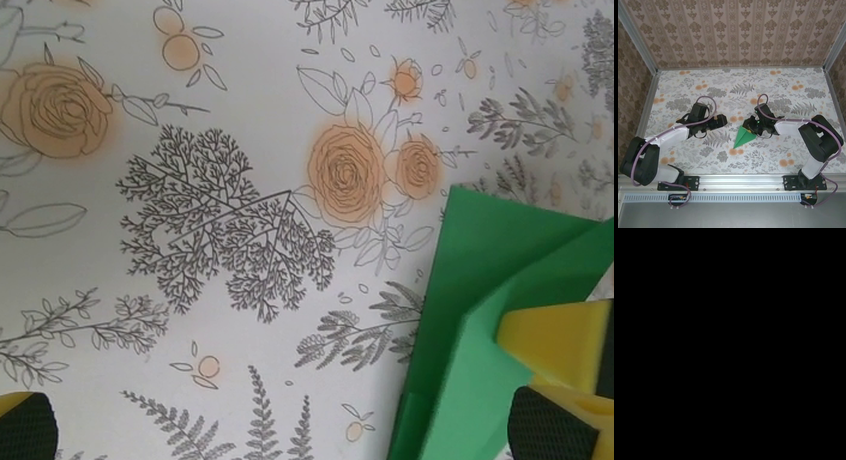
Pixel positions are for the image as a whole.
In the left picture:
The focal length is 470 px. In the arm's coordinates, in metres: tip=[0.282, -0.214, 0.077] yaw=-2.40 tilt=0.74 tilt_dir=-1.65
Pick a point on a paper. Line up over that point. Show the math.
Paper: pixel (484, 370)
Where the gripper would land: (166, 354)
Error right in the picture ~ 0.128 m
Error up in the picture ~ -0.019 m
Picture right, in the arm's axes = (cos(yaw), sin(yaw)) = (cos(-2.40), sin(-2.40)) = (-0.737, -0.675)
Picture up, in the arm's axes = (-sin(yaw), cos(yaw)) = (0.675, -0.737)
Move = error right * picture right + error up * picture up = 0.128 * (-0.737, -0.675) + (-0.019) * (0.675, -0.737) = (-0.107, -0.072) m
New position = tip + move = (0.282, -0.214) + (-0.107, -0.072) = (0.175, -0.286) m
Distance to move = sqrt((-0.107)**2 + (-0.072)**2) = 0.129 m
Lined up to begin with (within 0.02 m)? 0.129 >= 0.02, so no
